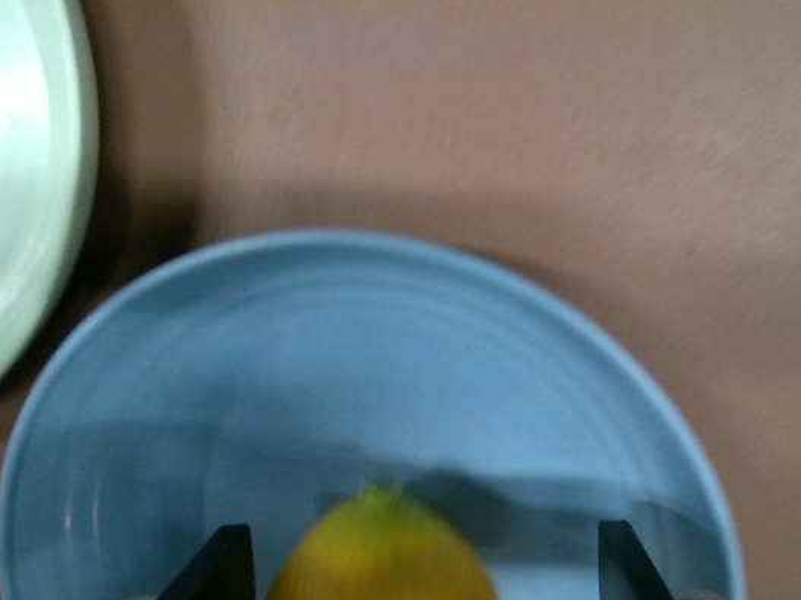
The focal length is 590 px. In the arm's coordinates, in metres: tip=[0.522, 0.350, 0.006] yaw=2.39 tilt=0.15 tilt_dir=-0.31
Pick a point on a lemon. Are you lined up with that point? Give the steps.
Lemon: at (379, 594)
Going straight down, the gripper lands at: (426, 529)
Offset right in the picture ≈ -0.005 m
Offset up in the picture ≈ 0.001 m
Picture right, in the arm's axes = (cos(yaw), sin(yaw)) = (cos(2.39), sin(2.39)) = (-0.731, 0.683)
Picture up, in the arm's axes = (-sin(yaw), cos(yaw)) = (-0.683, -0.731)
Move = offset right × picture right + offset up × picture up = -0.005 × (-0.731, 0.683) + 0.001 × (-0.683, -0.731) = (0.003, -0.004) m
Target = tip + move = (0.522, 0.350) + (0.003, -0.004) = (0.525, 0.346) m
Distance to move = √(0.003² + (-0.004)²) = 0.005 m
Lined up (within 0.02 m)? 0.005 < 0.02, so yes
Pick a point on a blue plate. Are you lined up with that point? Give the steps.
Blue plate: at (160, 389)
Going straight down, the gripper lands at: (426, 529)
Offset right in the picture ≈ -0.074 m
Offset up in the picture ≈ 0.039 m
Picture right, in the arm's axes = (cos(yaw), sin(yaw)) = (cos(2.39), sin(2.39)) = (-0.731, 0.683)
Picture up, in the arm's axes = (-sin(yaw), cos(yaw)) = (-0.683, -0.731)
Move = offset right × picture right + offset up × picture up = -0.074 × (-0.731, 0.683) + 0.039 × (-0.683, -0.731) = (0.027, -0.079) m
Target = tip + move = (0.522, 0.350) + (0.027, -0.079) = (0.549, 0.271) m
Distance to move = √(0.027² + (-0.079)²) = 0.083 m
Lined up (within 0.02 m)? 0.083 ≥ 0.02, so no
